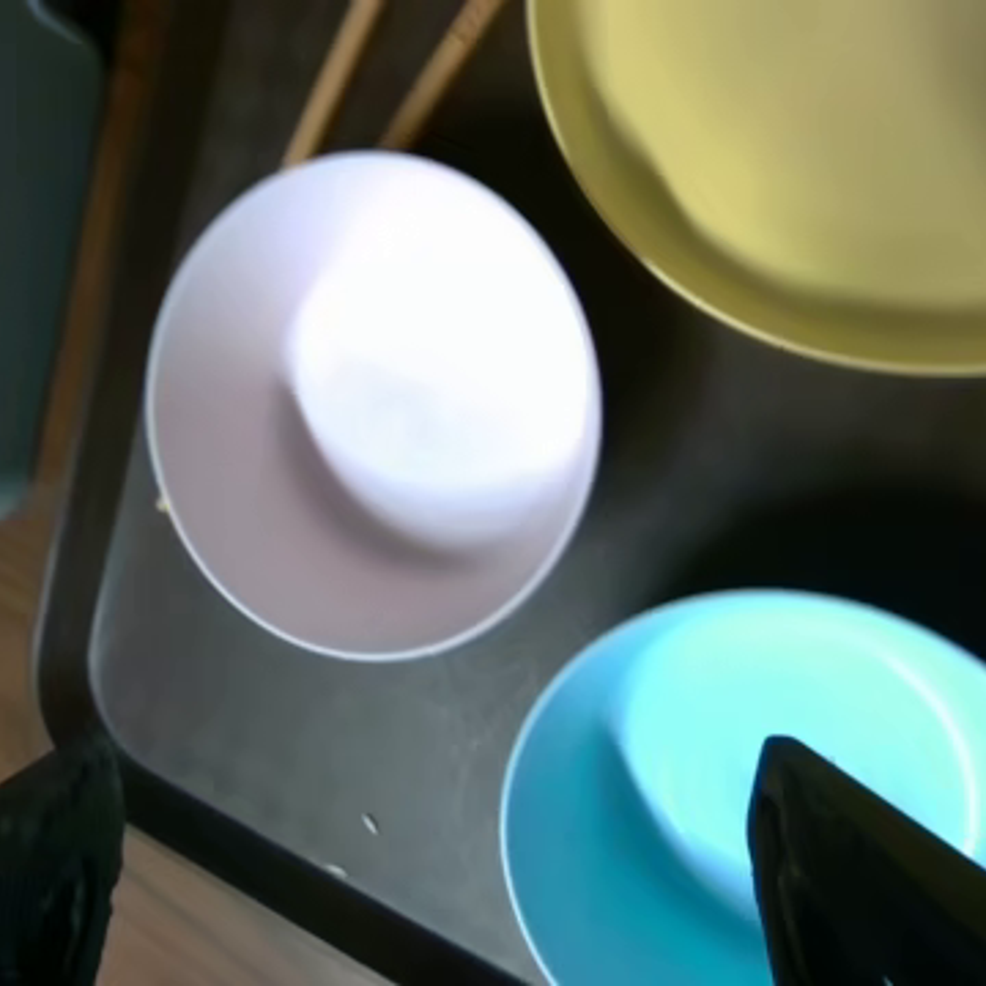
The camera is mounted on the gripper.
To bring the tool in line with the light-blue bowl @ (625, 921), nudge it right.
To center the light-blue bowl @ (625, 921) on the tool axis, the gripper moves 0.05 m right and 0.12 m down.
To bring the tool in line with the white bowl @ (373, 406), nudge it left.
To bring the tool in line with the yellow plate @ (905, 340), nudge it right.
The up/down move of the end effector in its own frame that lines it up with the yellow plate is 0.02 m up.
